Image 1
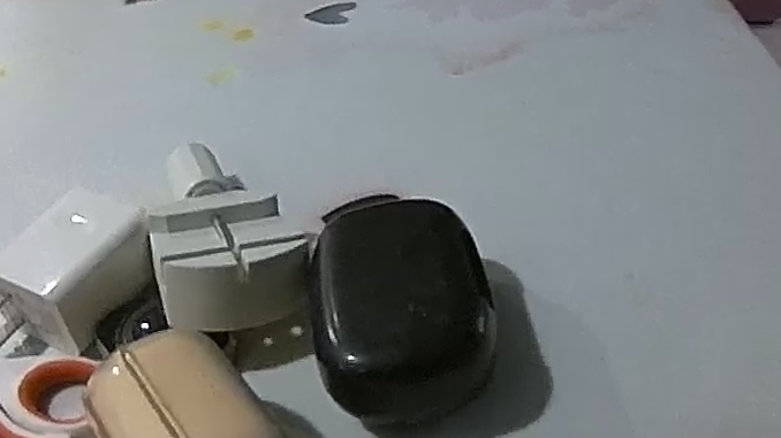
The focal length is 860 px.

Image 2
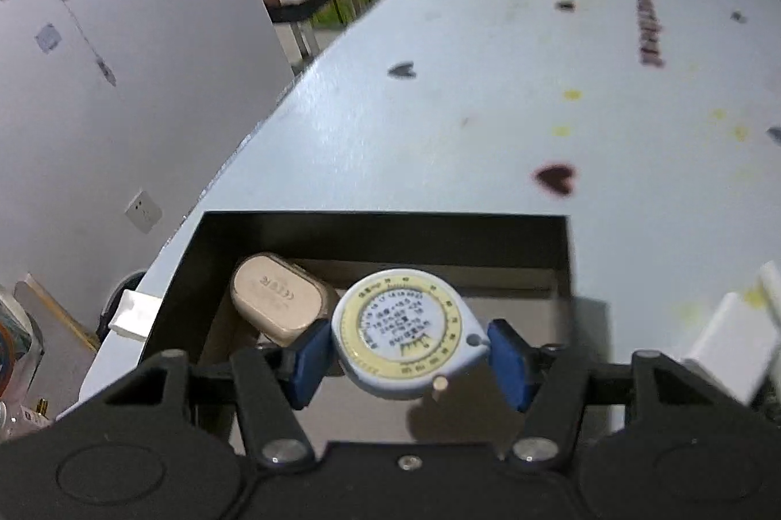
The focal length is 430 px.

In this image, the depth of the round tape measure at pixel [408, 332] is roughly 127mm.
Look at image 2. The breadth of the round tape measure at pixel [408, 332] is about 44mm.
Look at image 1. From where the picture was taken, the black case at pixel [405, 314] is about 229mm away.
